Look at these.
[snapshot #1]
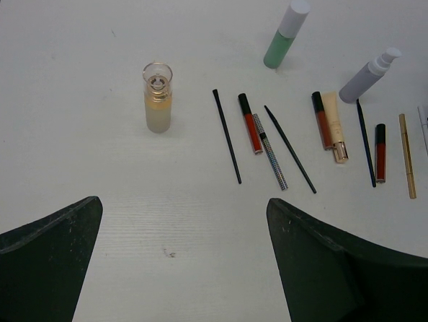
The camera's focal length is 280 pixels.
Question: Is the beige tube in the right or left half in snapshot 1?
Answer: right

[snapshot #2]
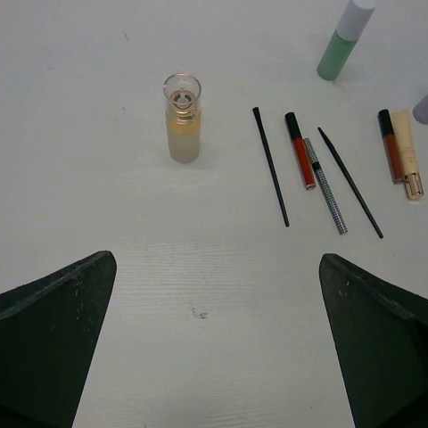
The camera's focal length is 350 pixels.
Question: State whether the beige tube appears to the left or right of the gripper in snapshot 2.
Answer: right

